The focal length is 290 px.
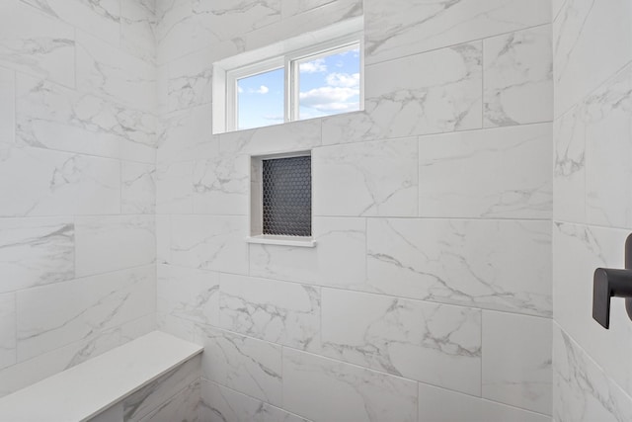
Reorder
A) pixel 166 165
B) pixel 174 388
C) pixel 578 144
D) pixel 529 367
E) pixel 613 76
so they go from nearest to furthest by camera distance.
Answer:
pixel 613 76 < pixel 578 144 < pixel 529 367 < pixel 174 388 < pixel 166 165

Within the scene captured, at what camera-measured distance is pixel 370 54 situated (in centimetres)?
113

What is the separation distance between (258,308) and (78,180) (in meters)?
1.08

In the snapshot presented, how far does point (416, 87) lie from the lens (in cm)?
105

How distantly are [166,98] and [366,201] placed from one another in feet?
4.56

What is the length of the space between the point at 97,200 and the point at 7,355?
72 cm

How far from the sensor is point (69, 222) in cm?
136

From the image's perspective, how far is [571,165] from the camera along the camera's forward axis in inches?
29.5

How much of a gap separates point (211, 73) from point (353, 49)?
0.77m

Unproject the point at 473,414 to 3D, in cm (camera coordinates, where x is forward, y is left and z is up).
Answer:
(97, -54, -69)

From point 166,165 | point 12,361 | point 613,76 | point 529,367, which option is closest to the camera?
point 613,76

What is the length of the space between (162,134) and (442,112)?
5.08 ft

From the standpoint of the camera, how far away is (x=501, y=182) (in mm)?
928

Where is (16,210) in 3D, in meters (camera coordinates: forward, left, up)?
(1.19, 1.25, 0.00)

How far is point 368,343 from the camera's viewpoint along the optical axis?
1136 mm

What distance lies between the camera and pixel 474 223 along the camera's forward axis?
96 cm

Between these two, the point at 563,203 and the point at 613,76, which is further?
the point at 563,203

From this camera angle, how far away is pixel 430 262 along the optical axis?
1027 mm

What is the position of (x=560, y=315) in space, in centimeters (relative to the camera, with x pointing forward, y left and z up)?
(82, -70, -30)

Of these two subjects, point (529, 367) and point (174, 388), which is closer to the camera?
point (529, 367)

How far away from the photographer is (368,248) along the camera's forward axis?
1.13 meters

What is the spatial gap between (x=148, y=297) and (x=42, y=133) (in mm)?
989

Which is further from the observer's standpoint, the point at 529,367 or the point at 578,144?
the point at 529,367
